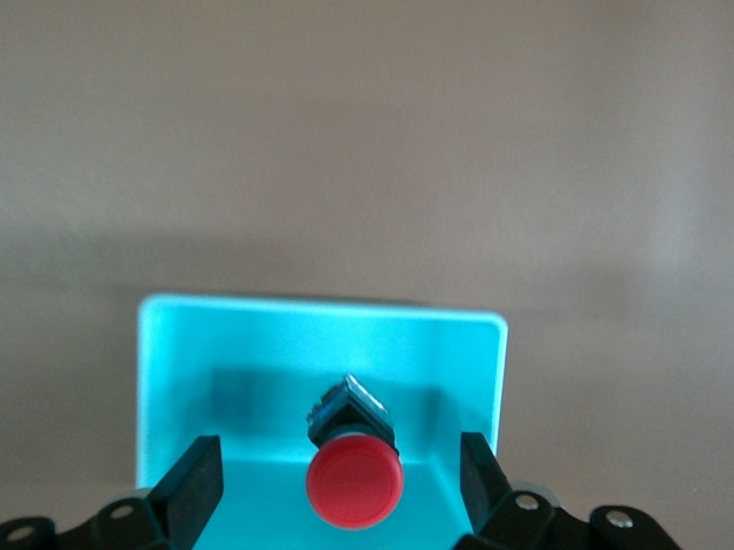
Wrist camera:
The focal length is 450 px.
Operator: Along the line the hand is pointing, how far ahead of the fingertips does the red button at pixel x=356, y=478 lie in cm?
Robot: 0.5
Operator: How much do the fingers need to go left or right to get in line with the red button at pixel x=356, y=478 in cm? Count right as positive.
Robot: +0.5
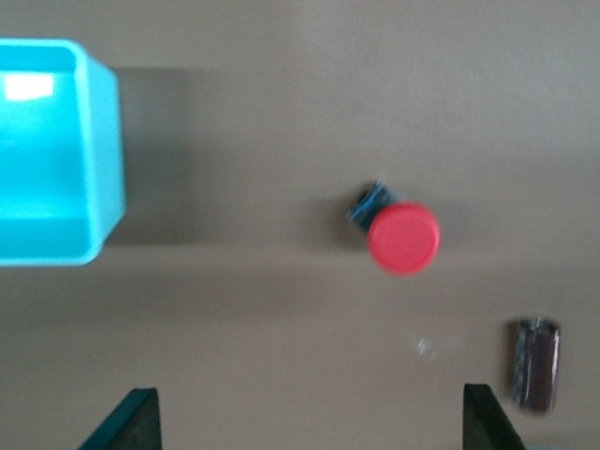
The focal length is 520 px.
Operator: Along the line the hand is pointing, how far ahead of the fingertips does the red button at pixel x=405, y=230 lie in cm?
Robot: 10.7
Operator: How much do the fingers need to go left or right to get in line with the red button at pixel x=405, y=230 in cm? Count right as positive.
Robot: +4.1
